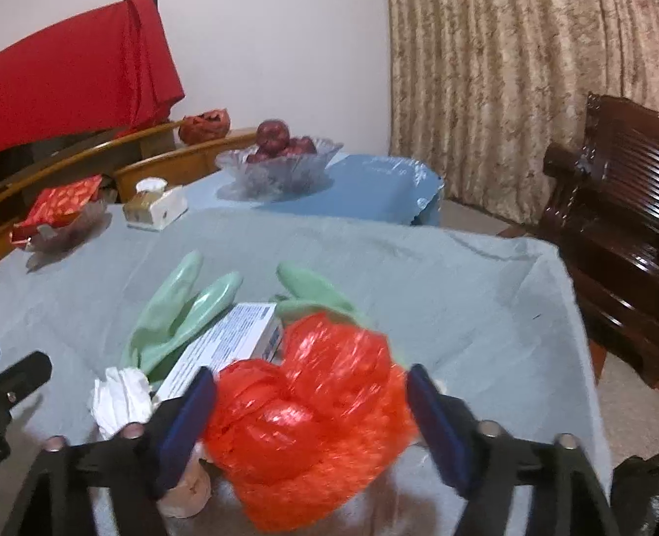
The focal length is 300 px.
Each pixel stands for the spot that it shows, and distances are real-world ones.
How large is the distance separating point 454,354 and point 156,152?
1386 millimetres

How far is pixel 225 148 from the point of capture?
1227 millimetres

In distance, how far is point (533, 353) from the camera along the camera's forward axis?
0.647 feet

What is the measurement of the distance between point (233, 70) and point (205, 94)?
0.228 m

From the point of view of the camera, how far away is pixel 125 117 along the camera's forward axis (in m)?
0.918

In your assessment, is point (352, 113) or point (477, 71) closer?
point (477, 71)

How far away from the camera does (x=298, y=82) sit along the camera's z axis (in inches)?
66.67

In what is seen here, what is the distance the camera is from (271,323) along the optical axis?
0.209 metres

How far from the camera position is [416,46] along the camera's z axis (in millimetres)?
1791

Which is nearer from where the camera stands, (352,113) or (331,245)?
(331,245)

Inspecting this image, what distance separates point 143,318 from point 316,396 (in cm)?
13.8

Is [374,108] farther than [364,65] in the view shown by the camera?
Yes

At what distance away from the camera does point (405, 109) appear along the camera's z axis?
84.19 inches

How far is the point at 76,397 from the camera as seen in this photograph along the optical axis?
176 millimetres

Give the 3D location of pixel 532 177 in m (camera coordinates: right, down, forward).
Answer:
(1.305, -0.597, 1.564)

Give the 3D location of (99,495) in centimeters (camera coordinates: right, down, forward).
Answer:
(-14.6, 14.4, 10.8)

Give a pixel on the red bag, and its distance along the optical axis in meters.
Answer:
(305,420), 0.103 meters

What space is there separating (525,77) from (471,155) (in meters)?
0.724
